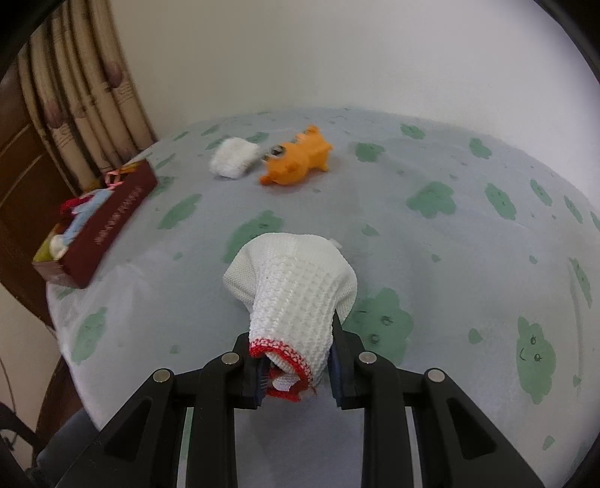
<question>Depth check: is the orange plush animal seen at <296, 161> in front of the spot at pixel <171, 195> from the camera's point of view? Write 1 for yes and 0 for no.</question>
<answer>1</answer>
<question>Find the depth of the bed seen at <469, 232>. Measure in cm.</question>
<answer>15.9</answer>
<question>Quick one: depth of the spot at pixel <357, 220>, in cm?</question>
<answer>18.7</answer>
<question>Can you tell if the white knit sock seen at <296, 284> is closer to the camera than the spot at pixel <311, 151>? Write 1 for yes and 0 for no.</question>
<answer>1</answer>
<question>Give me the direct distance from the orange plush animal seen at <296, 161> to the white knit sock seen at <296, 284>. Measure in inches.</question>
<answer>6.5</answer>
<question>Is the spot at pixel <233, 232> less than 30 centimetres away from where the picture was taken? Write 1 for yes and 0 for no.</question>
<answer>1</answer>
